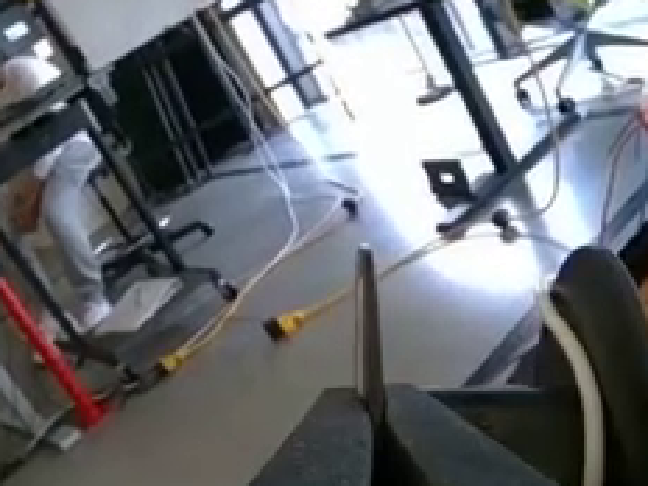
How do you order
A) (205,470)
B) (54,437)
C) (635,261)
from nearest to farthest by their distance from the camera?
(635,261)
(205,470)
(54,437)

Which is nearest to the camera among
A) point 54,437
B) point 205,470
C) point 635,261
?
point 635,261

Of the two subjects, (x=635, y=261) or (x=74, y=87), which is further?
(x=74, y=87)

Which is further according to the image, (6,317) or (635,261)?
(6,317)

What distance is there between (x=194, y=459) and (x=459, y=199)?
1.62m

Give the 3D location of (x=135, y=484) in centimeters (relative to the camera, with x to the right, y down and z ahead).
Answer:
(-58.5, 74.8, 274.6)

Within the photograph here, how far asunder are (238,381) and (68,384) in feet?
2.25

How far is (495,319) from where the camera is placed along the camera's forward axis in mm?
2679

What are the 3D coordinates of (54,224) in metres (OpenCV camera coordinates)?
(-1.131, -0.074, 3.740)

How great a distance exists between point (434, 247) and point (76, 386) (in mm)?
1433

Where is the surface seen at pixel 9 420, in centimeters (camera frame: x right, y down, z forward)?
(-122.1, 68.8, 342.9)

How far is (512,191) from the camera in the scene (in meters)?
3.50

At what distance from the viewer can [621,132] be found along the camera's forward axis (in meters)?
3.47

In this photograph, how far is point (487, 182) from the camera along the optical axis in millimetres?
3695

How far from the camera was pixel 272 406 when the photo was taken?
9.229ft

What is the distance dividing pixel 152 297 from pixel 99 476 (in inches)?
46.40

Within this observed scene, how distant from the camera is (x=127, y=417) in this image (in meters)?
3.25

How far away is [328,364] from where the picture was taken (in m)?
2.91

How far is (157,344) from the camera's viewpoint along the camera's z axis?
3655mm

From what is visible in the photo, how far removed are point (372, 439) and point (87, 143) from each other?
385.8cm

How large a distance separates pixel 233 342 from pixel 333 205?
3.535 feet

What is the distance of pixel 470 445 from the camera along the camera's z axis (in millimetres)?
84

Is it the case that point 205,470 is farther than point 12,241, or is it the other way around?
point 12,241
